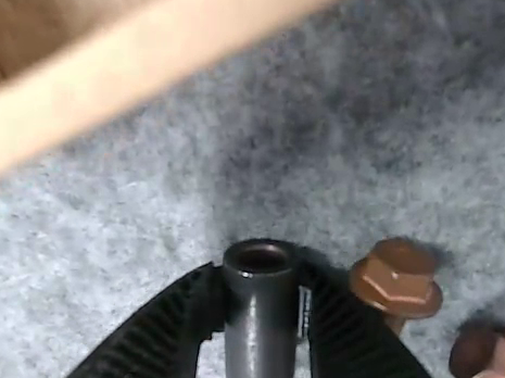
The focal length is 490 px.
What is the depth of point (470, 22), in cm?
8.6
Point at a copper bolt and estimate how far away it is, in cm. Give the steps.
Pixel: (392, 279)
Edges: (369, 252), (433, 313)
Size in pixels = sqrt((433 - 369)**2 + (313 - 252)**2) = 88 px
Physical size ~ 1.8 cm
Distance = focal length * physical size / size in pixels = 490 * 1.8 / 88 = 10.0 cm
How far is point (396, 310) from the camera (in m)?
0.100
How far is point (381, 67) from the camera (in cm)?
9.0
